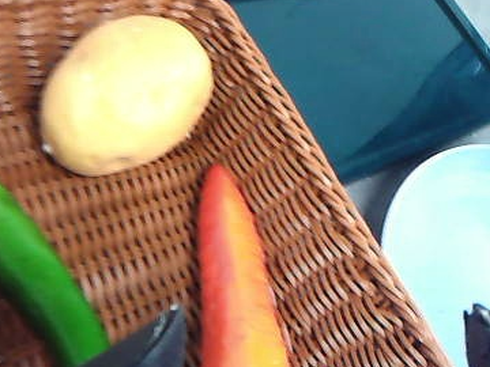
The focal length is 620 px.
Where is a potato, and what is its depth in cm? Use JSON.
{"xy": [127, 91], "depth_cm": 27.8}
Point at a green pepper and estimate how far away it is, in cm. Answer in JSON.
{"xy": [11, 260], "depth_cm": 25.0}
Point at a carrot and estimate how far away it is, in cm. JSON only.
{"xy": [241, 305], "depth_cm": 27.9}
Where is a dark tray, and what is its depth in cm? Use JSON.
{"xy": [358, 57], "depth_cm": 46.2}
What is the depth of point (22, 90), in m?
0.315
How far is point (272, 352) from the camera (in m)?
0.272
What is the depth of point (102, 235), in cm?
30.4
